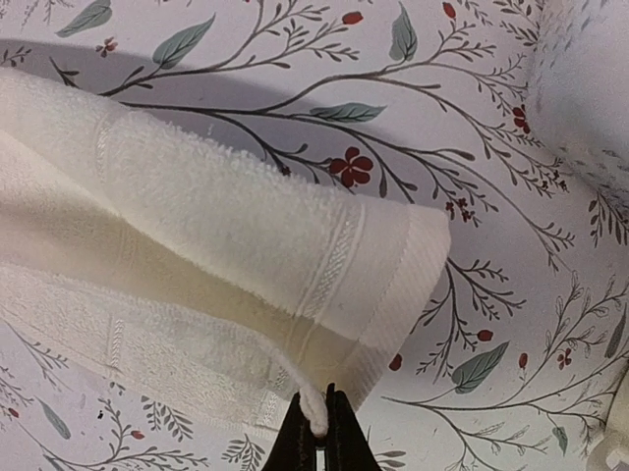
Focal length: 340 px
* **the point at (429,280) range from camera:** 0.12m
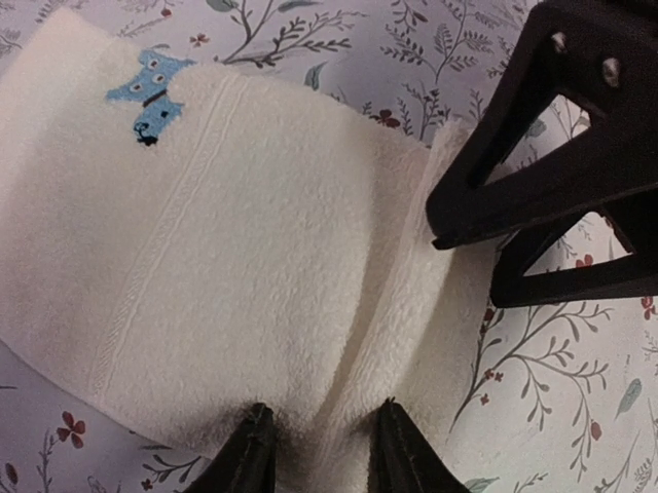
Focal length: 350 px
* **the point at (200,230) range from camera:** 0.10m
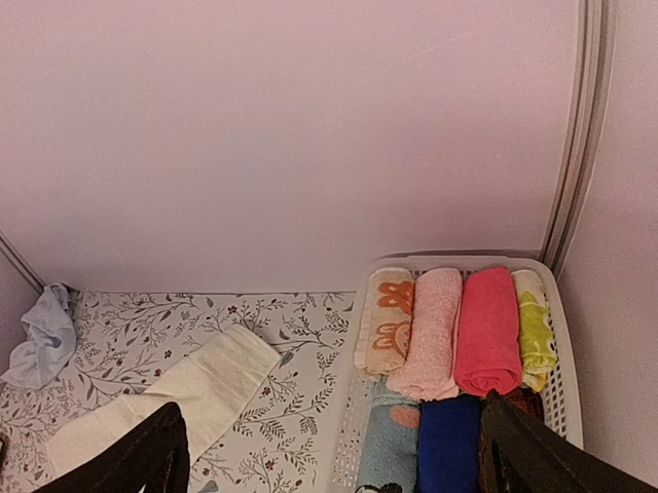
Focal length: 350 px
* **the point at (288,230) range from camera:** 0.51m
